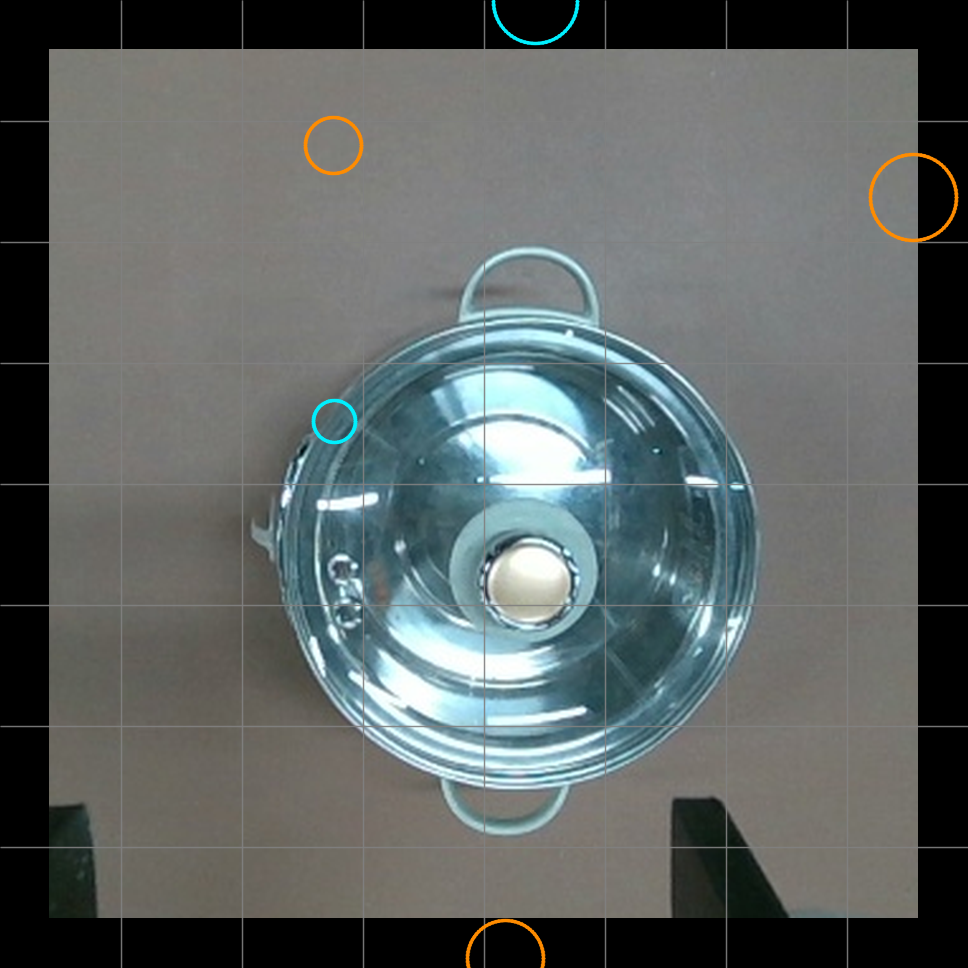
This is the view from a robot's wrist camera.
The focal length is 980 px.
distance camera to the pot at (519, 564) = 448 millimetres
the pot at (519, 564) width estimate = 241 millimetres
